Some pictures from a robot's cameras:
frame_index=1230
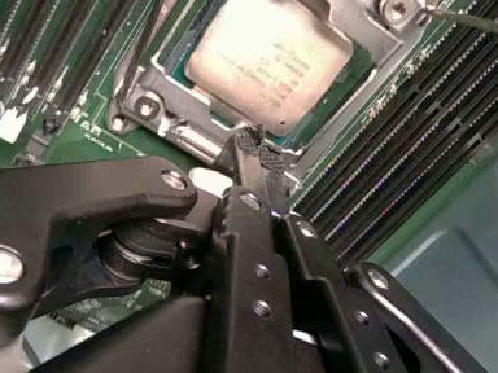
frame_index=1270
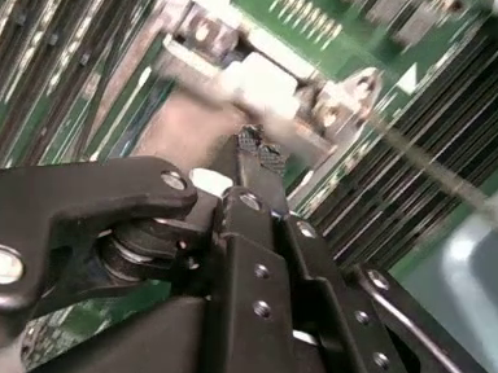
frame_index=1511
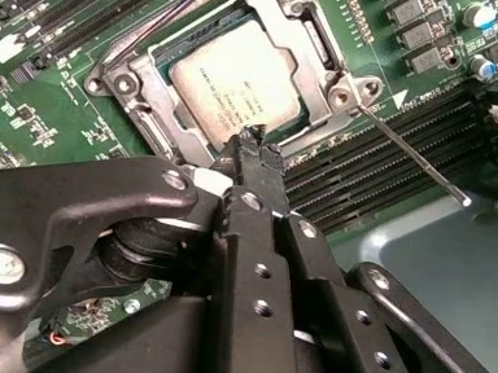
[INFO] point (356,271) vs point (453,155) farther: Point (453,155).
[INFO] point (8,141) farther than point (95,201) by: 0.12 m.
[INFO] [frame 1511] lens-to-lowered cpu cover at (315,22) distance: 0.19 m.
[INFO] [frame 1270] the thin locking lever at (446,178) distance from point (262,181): 0.07 m.
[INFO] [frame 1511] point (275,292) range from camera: 0.09 m.
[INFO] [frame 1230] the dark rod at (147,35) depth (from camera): 0.16 m.
